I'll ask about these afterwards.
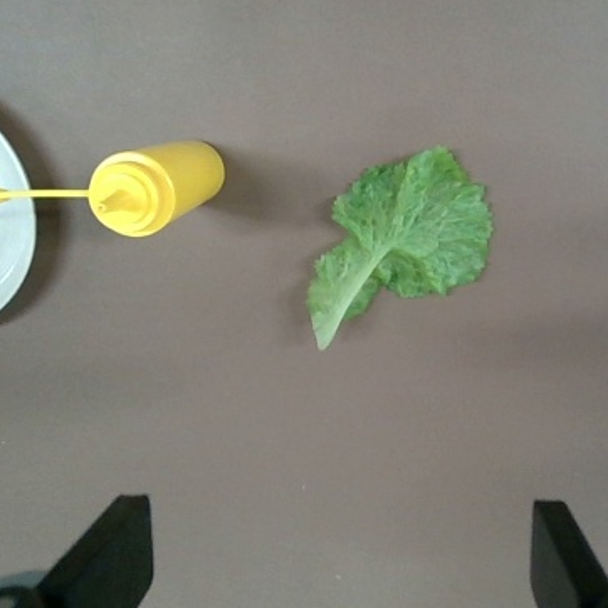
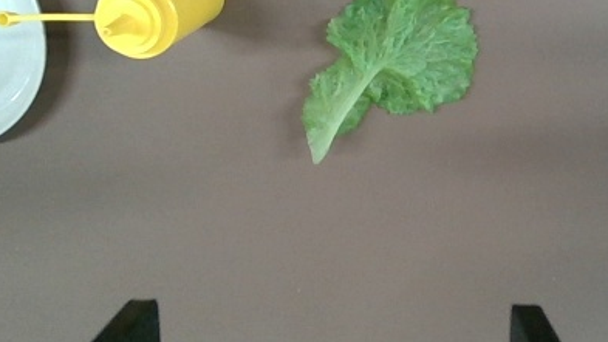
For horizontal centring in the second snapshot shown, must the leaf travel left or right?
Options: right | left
left
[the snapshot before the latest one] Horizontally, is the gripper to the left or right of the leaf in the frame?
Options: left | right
left
